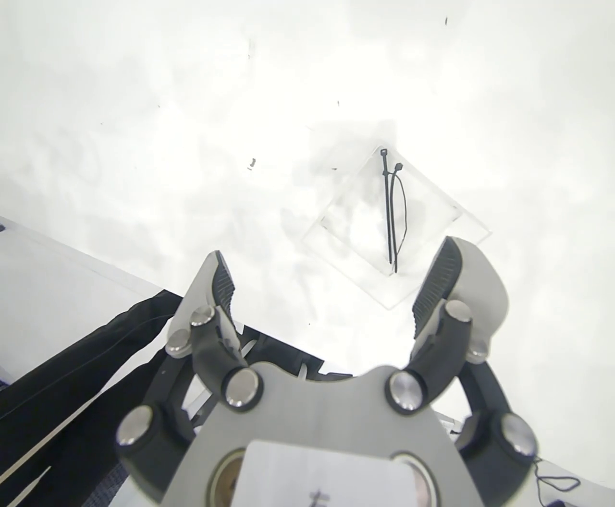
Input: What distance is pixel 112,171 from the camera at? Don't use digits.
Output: nine inches
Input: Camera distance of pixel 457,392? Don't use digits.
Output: nine inches
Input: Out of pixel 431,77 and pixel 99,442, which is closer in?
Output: pixel 431,77
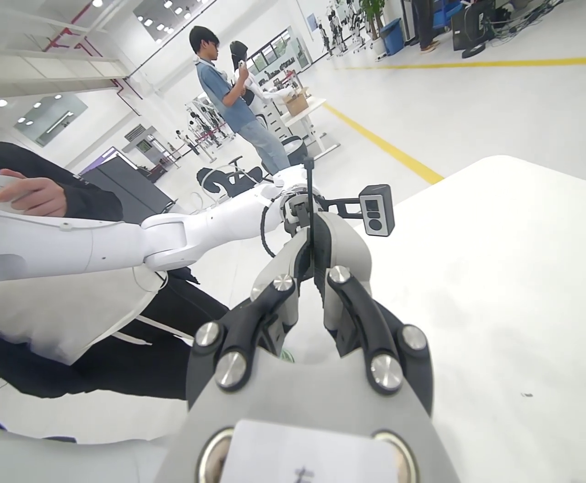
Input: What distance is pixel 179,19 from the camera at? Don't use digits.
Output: two hundred one inches
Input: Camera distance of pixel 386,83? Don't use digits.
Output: one hundred forty-two inches
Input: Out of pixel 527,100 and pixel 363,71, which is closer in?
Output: pixel 527,100
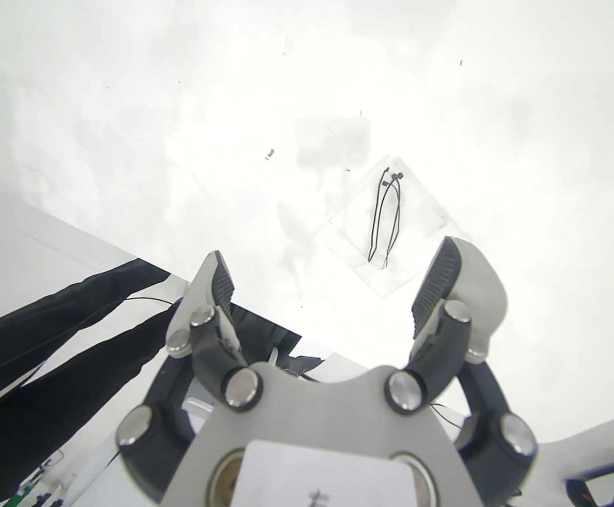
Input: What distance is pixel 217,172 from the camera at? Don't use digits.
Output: nine inches
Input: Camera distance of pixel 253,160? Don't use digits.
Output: eight inches
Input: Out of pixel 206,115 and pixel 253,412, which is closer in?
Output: pixel 253,412
